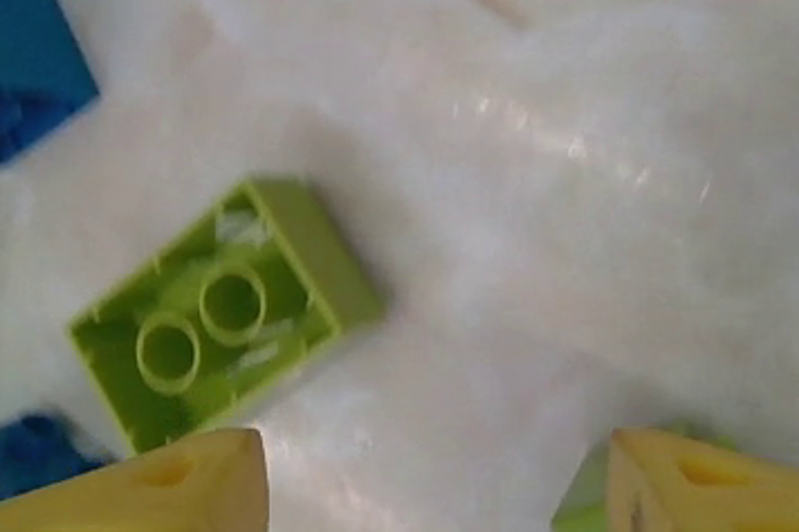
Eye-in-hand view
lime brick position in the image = (225, 315)
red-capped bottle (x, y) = Not found
